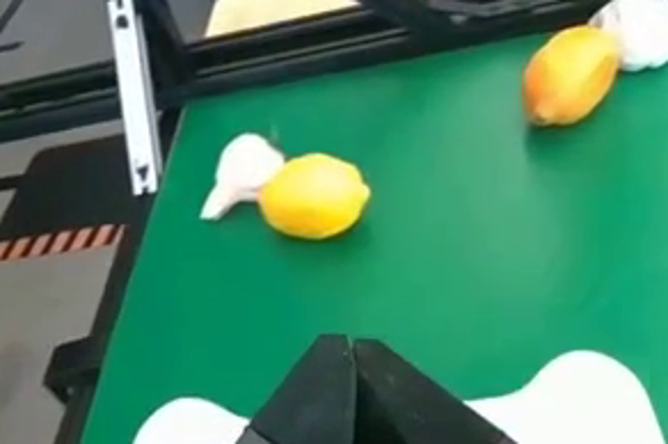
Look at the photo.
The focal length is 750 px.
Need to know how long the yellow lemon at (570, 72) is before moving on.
Approximately 7.2 cm
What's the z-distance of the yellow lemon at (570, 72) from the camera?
Approximately 46.0 cm
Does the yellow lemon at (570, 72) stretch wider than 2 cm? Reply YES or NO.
YES
